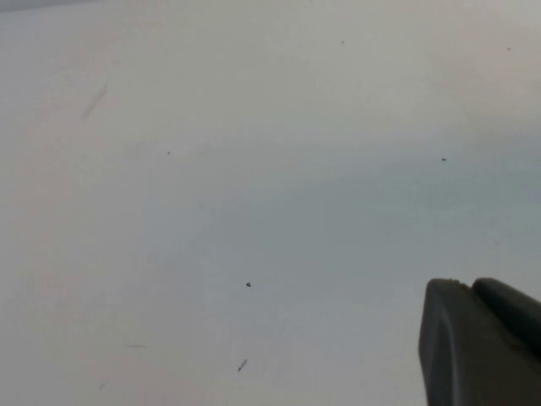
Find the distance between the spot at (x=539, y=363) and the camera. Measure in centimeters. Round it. About 8 centimeters.
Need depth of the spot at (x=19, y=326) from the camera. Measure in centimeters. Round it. About 26 centimeters.
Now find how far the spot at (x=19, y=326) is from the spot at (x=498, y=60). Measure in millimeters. About 351 millimeters.
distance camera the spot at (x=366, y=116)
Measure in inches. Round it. About 13 inches.
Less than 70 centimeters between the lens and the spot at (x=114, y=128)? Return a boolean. True
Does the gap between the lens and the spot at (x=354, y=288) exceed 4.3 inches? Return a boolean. True
